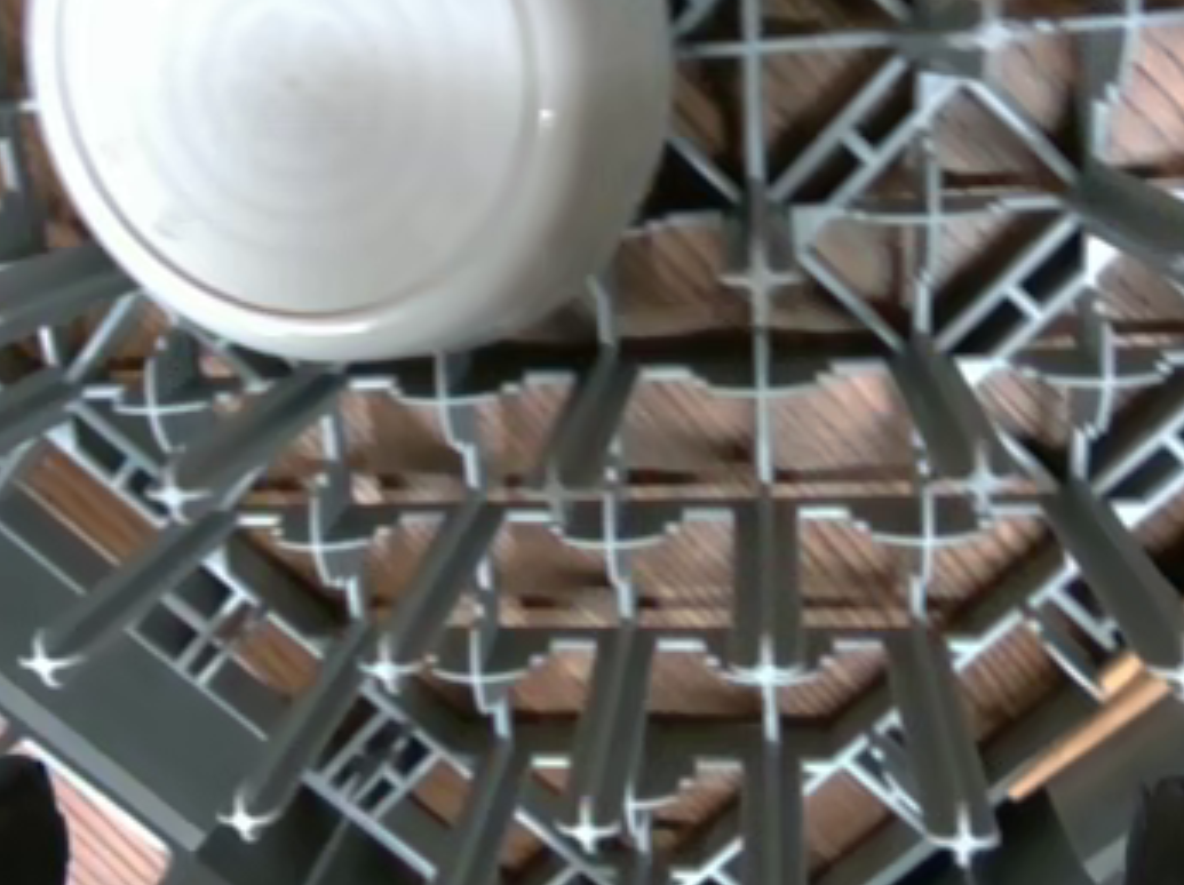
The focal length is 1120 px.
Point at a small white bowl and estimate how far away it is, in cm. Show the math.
Position in the image: (348, 49)
Edge pixels: (32, 84), (667, 84)
Size in the image = 667 - 32 = 635 px
Real size ≈ 11.0 cm
Distance from the camera = focal length · real size / size in the image = 1120 · 11.0 / 635 = 19.4 cm
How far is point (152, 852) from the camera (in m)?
0.28
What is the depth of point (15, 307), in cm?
21.9
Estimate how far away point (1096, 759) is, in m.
0.27
